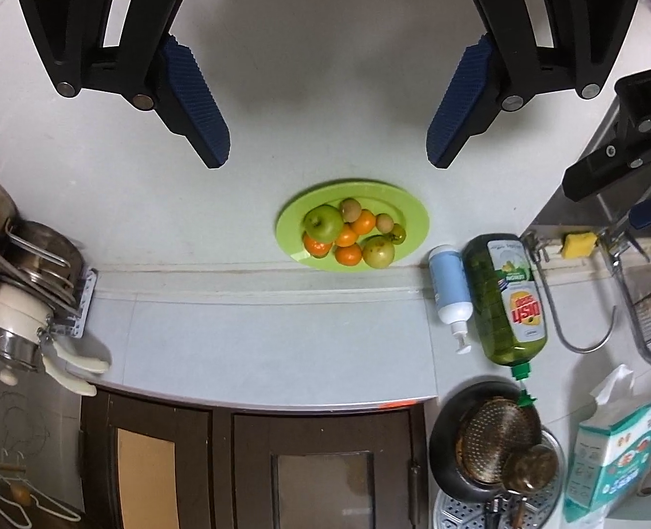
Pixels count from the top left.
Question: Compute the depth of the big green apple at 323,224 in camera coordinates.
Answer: 14.7 inches

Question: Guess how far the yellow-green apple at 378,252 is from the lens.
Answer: 17.4 inches

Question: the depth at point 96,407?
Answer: 19.3 inches

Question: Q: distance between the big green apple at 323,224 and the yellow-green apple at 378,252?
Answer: 4.3 inches

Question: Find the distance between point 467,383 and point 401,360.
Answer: 5.2 inches

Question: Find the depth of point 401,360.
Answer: 19.6 inches

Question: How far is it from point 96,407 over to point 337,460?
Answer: 21.5 inches

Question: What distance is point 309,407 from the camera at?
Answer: 19.0 inches

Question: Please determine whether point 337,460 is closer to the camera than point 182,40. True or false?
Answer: false

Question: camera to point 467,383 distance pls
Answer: 18.5 inches

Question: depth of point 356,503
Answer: 17.5 inches

